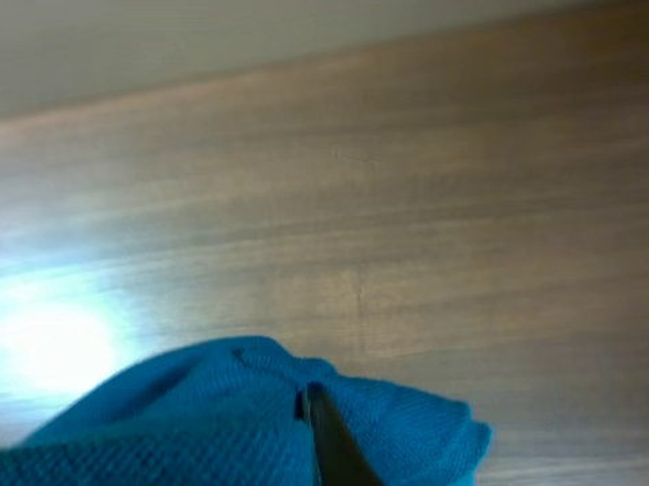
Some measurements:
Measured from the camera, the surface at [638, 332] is 46.5 cm away.
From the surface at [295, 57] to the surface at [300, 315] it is 33.4 cm.
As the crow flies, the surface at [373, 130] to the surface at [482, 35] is 18.9 cm.
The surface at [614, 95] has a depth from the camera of 53.7 cm.
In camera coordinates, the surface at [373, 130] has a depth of 54.4 cm.
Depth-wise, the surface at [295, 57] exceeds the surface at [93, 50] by 7.7 cm.
